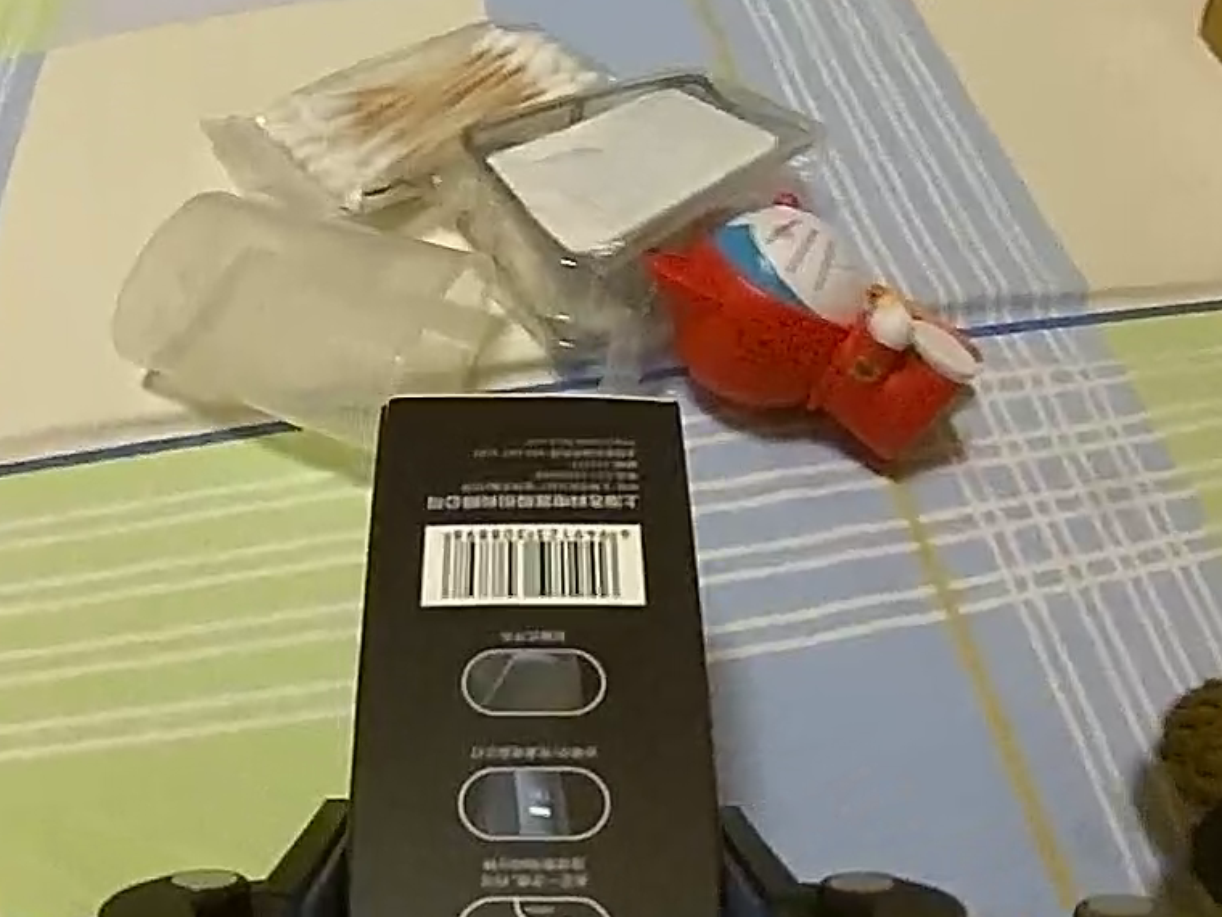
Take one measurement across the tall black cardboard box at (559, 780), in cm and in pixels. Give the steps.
Physical span ≈ 4.2 cm
Edge pixels: (351, 780), (717, 780)
Apparent span = 717 - 351 = 366 px
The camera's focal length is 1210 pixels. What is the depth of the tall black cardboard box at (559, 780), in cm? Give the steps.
Distance from the camera = focal length · physical span / apparent span = 1210 · 4.2 / 366 = 13.9 cm
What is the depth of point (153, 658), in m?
0.237
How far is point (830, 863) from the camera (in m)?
0.214
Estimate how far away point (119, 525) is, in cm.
25.4
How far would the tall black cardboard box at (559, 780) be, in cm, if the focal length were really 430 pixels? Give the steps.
Distance from the camera = focal length · physical span / apparent span = 430 · 4.2 / 366 = 4.9 cm
